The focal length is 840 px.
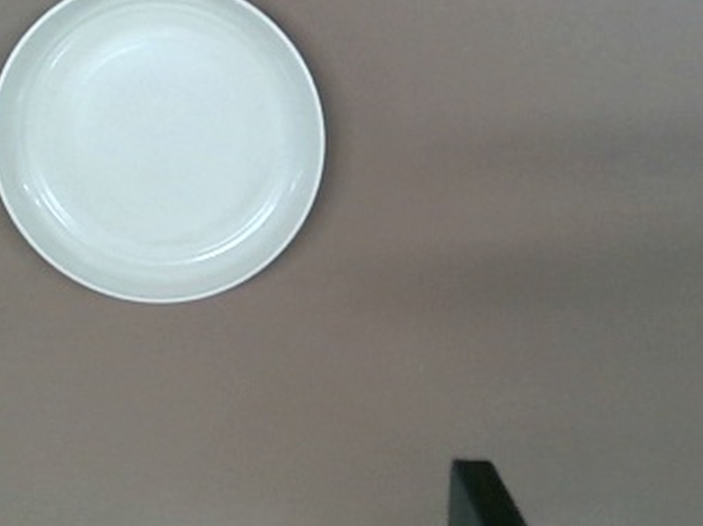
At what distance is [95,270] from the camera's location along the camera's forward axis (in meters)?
0.513

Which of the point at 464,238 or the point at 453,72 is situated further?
the point at 464,238

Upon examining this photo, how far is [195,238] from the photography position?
1.718ft

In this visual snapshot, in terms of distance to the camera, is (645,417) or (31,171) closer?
(31,171)

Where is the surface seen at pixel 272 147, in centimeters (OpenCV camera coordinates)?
(-4.9, -7.1, 50.7)

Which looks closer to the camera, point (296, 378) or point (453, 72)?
point (453, 72)

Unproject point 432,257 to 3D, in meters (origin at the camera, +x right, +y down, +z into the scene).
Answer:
(0.051, -0.005, 0.551)

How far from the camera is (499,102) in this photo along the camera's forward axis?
0.522 metres

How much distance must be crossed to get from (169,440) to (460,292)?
0.220 metres

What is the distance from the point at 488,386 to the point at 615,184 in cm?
15.8

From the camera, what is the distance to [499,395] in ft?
1.933

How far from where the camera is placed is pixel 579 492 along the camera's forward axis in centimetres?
62.1

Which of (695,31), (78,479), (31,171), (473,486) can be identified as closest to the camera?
(473,486)

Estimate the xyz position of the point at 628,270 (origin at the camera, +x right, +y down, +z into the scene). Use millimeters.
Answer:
(180, 3, 570)

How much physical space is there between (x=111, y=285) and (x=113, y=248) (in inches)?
0.91

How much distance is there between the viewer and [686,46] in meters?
0.525

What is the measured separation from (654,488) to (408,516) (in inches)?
6.84

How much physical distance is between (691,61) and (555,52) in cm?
8.6

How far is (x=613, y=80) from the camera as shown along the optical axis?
1.727 feet

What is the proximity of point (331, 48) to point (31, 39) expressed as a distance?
0.177 metres

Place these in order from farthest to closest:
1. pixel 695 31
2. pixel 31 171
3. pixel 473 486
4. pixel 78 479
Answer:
pixel 78 479 > pixel 695 31 > pixel 31 171 > pixel 473 486

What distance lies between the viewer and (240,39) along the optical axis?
48.2 centimetres

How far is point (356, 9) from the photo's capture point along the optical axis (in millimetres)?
493
